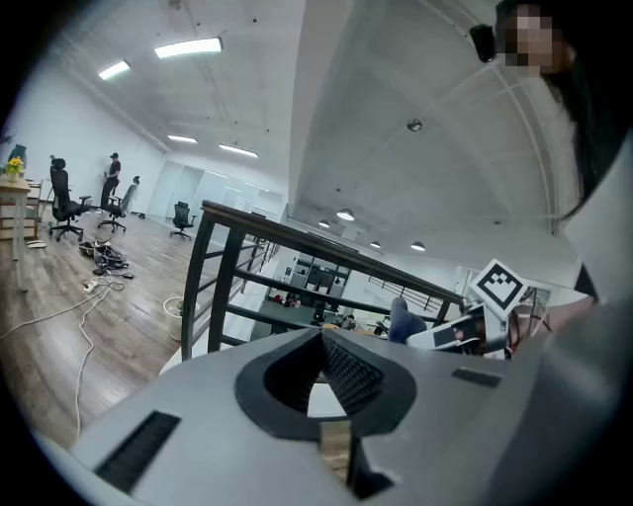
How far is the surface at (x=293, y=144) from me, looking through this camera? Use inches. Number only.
71.3
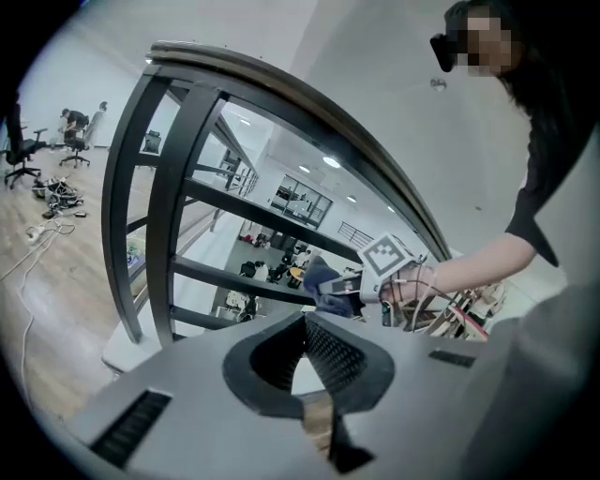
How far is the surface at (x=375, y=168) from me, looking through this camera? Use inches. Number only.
11.0
